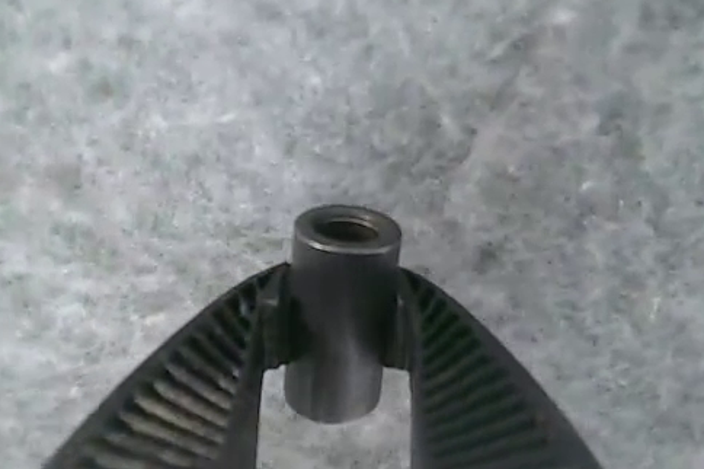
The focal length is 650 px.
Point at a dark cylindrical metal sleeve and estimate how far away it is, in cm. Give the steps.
Pixel: (345, 246)
Edges: (330, 423), (349, 207)
Apparent span = √((349 − 330)² + (423 − 207)²) = 217 px
Real span ≈ 3.9 cm
Distance = focal length × real span ÷ apparent span = 650 × 3.9 ÷ 217 = 11.7 cm
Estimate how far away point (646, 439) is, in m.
0.150
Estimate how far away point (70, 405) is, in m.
0.143
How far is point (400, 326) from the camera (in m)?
0.117
